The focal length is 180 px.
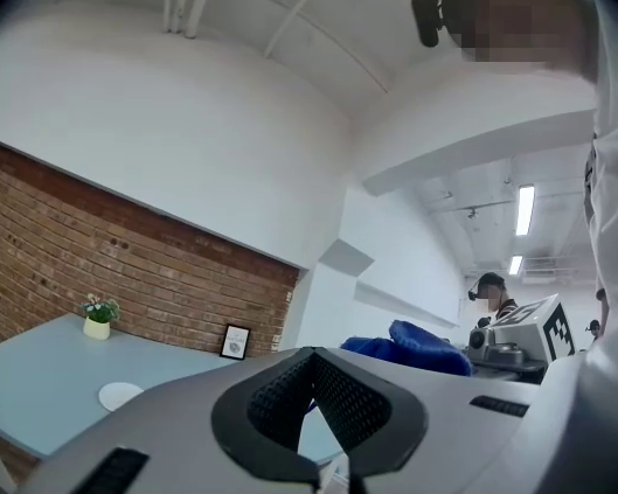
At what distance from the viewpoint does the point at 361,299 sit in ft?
5.32

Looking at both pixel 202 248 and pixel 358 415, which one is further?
pixel 202 248

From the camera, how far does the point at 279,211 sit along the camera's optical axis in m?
1.09

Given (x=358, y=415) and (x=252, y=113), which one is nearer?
(x=358, y=415)

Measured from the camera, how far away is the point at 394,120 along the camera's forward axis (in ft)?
3.87

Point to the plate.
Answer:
[120, 397]

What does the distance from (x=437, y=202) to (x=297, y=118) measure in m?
2.37

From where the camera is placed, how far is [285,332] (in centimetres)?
111.3

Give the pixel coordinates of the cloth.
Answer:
(409, 345)

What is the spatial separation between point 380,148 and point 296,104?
0.78 metres

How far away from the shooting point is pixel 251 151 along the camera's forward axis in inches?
39.93

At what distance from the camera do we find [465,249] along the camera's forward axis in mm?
3156

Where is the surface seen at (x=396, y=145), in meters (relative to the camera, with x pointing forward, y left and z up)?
(1.082, -0.606, 0.720)

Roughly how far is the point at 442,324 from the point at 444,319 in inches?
12.98

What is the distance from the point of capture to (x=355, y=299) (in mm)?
1573

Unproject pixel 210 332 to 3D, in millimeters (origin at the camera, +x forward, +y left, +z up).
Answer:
(881, 575, -489)

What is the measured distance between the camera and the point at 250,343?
100.2 cm

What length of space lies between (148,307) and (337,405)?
1100mm
